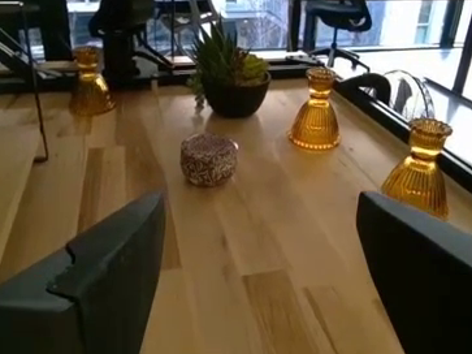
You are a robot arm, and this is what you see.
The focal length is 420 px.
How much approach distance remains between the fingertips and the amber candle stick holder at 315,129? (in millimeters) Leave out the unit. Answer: 417
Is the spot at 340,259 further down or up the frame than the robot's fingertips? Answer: down
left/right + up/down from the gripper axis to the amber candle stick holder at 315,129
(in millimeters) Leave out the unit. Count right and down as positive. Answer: (+100, +130)
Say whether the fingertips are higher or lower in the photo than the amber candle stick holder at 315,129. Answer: lower
